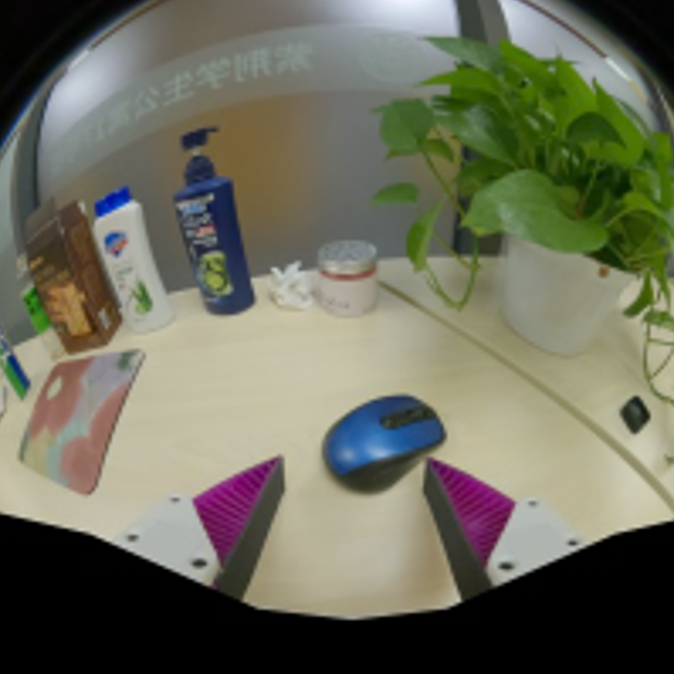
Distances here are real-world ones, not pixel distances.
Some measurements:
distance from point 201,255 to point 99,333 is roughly twenty-two centimetres
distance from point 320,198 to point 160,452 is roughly forty-four centimetres
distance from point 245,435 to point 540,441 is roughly twenty-five centimetres
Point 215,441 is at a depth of twenty-three centimetres.
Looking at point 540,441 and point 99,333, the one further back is point 99,333.
